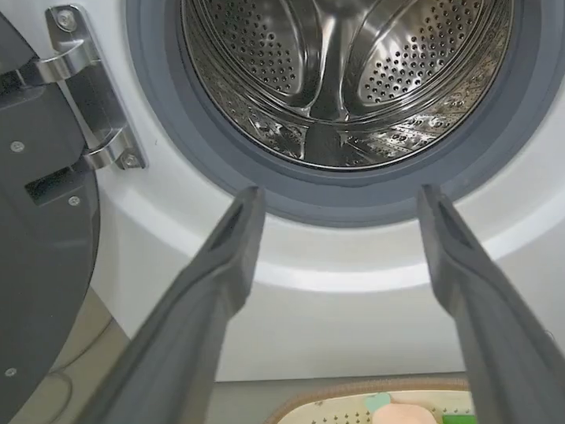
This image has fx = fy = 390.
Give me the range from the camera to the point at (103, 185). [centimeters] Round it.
About 38 centimeters.
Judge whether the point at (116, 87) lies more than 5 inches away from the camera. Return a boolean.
True
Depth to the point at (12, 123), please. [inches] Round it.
About 11 inches.
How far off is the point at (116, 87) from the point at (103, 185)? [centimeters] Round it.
About 10 centimeters.
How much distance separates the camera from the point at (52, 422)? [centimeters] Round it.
About 66 centimeters.
